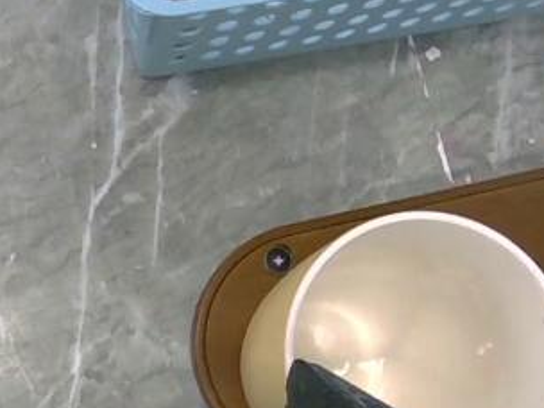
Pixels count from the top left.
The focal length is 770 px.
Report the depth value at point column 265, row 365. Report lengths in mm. 237mm
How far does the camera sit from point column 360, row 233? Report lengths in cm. 22.5cm
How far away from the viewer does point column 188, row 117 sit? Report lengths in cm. 35.6cm
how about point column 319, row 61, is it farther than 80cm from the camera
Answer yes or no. No
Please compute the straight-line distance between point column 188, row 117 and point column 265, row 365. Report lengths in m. 0.152m
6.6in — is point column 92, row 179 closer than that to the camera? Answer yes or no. No
